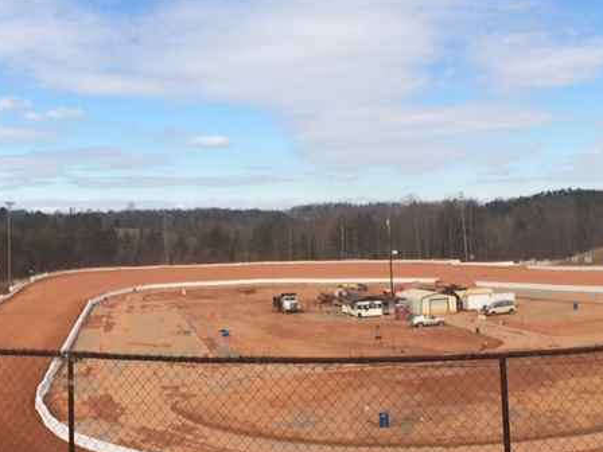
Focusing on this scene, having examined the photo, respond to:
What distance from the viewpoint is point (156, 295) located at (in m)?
71.5

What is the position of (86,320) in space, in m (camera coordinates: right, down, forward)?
(-12.55, 5.82, 52.33)

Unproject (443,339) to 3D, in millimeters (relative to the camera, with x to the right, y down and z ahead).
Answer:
(6634, 5228, 36325)

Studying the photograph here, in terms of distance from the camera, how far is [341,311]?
5268 cm

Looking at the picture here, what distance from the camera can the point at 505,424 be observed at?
5736mm

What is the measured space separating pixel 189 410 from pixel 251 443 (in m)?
4.34

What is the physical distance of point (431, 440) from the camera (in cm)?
1810

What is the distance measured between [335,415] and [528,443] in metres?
5.89

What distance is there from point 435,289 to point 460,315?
34.8 ft

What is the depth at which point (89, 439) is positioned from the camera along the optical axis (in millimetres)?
19602

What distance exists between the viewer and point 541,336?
35.2 meters

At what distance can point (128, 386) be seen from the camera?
27.0 meters

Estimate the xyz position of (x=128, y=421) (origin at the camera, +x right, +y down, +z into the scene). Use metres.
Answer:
(-4.22, 5.03, 21.78)

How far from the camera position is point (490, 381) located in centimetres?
2497

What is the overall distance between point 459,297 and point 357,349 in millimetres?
13367

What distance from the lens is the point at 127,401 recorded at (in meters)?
24.5
